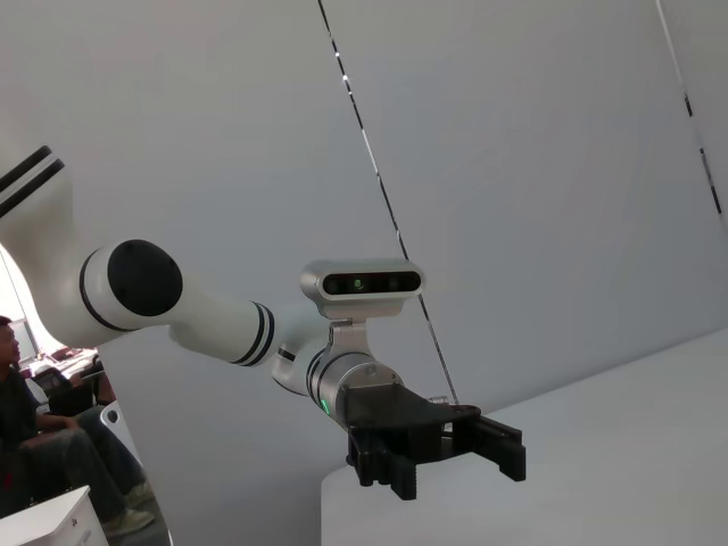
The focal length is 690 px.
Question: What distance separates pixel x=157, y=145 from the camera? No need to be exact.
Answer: 34 in, roughly.

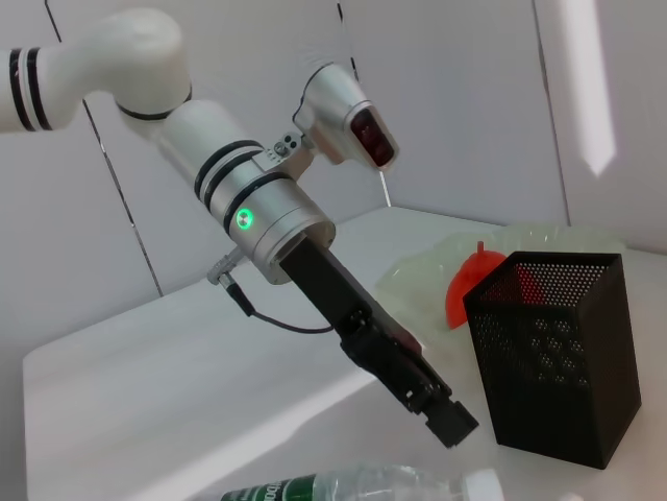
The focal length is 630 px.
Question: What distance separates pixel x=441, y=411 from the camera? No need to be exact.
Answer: 14 in, roughly.

